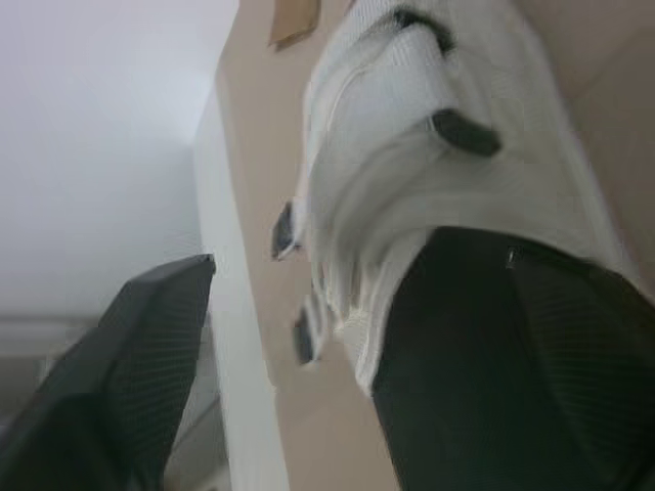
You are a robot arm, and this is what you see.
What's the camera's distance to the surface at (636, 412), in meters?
About 0.062m
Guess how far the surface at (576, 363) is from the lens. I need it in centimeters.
About 7.5cm
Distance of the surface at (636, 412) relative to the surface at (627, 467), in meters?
About 0.010m
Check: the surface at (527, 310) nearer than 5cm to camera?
No
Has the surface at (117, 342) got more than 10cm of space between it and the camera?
No
